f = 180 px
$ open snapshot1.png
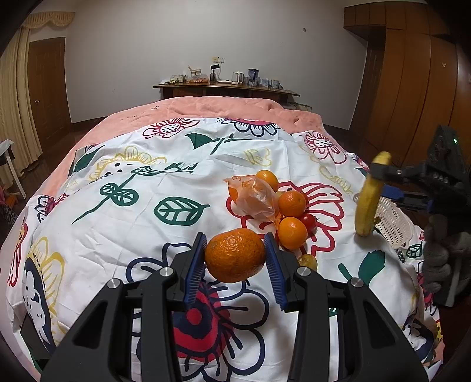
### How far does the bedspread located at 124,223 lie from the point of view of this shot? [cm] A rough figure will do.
16

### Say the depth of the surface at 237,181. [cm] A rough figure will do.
23

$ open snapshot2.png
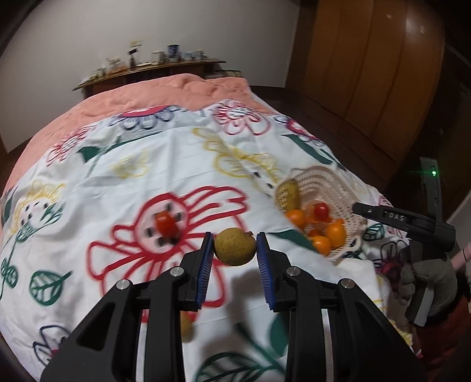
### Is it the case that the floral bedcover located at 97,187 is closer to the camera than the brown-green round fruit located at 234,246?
no

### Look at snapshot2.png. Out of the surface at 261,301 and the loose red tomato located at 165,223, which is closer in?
surface at 261,301

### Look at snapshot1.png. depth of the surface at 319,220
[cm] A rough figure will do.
25

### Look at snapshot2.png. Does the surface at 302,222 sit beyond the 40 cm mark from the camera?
no

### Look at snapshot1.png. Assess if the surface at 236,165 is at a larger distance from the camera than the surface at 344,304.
yes

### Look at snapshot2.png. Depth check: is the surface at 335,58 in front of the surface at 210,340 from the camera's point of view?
no

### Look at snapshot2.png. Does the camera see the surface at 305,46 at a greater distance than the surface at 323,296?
yes

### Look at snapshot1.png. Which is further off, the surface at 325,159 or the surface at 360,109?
surface at 360,109

